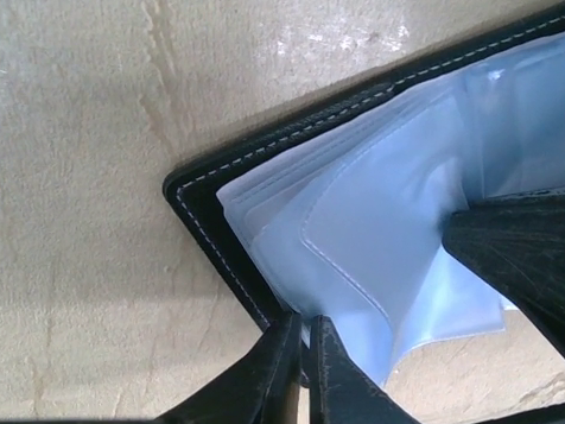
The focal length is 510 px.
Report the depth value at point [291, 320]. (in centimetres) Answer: 13 centimetres.
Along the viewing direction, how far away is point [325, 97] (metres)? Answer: That's 0.12 metres.
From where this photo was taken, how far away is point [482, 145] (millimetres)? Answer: It's 127 millimetres away.
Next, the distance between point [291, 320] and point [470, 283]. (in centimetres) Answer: Around 6 centimetres.
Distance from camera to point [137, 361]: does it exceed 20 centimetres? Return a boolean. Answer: False
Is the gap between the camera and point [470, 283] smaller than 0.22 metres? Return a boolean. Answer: True
